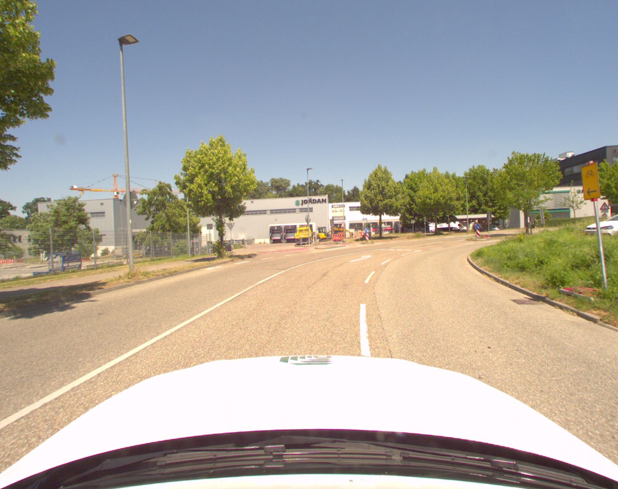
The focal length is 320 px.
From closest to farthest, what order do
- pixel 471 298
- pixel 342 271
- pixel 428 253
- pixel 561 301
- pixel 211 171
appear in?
pixel 561 301 < pixel 471 298 < pixel 342 271 < pixel 211 171 < pixel 428 253

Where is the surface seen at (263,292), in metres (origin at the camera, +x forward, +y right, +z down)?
(8.48, -1.20, 1.24)

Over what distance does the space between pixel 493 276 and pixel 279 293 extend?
6749 mm

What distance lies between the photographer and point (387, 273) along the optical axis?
11.9 metres

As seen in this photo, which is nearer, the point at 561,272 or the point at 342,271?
the point at 561,272

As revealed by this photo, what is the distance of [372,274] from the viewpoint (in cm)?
1176

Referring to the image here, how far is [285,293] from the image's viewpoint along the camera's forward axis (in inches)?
330

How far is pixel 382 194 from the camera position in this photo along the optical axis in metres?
45.0

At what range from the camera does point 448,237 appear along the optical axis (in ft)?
130

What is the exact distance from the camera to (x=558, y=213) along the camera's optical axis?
2238 inches

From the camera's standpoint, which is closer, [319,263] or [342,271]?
[342,271]

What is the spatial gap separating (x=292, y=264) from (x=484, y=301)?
10539mm

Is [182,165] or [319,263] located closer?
[319,263]

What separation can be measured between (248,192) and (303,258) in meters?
5.39

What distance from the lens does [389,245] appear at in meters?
30.8

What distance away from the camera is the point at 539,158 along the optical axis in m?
36.4

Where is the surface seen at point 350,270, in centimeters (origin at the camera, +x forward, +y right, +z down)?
(1313, 169, 102)

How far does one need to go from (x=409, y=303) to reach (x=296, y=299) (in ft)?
8.31

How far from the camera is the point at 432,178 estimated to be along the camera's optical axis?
43852 mm

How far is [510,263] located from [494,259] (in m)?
1.97

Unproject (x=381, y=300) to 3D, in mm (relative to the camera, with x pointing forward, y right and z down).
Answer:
(7320, 1632, 1247)

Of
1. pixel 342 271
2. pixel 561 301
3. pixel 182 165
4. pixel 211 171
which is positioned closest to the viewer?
pixel 561 301

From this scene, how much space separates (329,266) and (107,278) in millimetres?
8963
